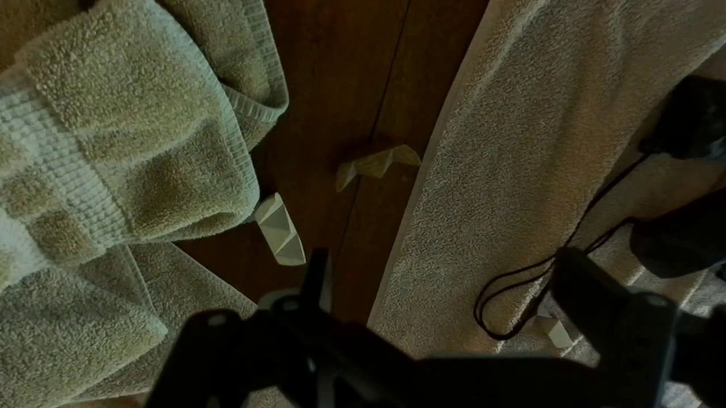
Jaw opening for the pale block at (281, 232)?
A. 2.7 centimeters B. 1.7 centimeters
A
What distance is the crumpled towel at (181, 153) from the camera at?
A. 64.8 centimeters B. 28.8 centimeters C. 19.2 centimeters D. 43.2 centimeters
B
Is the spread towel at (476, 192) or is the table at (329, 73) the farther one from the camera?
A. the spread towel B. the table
A
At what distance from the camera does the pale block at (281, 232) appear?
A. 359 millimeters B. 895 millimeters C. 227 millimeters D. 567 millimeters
A
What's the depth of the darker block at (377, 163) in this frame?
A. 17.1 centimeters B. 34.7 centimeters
B
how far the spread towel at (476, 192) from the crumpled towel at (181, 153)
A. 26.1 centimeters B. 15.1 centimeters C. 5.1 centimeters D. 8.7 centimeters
A
